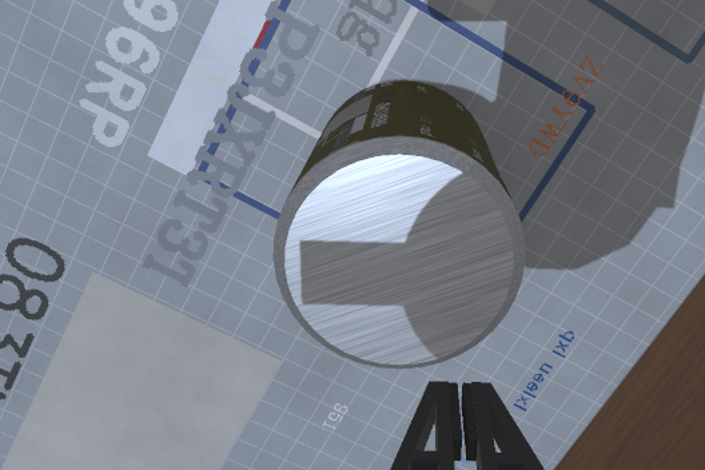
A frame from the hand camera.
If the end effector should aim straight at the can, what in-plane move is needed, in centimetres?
About 1.4 cm to the left and 1.1 cm up.
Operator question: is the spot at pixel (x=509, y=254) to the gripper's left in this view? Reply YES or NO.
NO
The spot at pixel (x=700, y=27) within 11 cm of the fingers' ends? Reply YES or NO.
NO
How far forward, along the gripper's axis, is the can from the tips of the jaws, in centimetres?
6.4 cm in the pointing direction.
